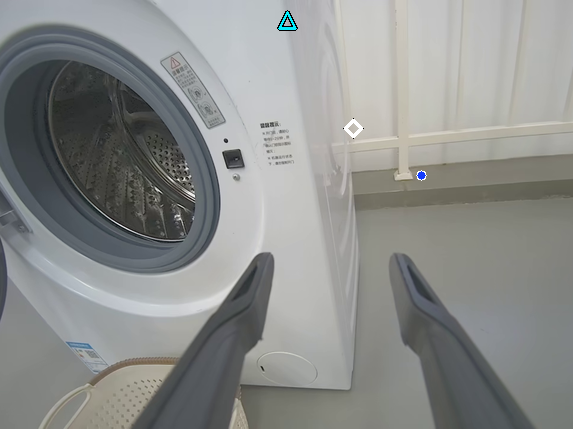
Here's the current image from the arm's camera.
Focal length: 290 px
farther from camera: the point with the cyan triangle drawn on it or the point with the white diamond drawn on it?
the point with the white diamond drawn on it
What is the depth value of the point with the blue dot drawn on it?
1.078 meters
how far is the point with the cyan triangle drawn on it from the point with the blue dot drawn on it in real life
0.974 meters
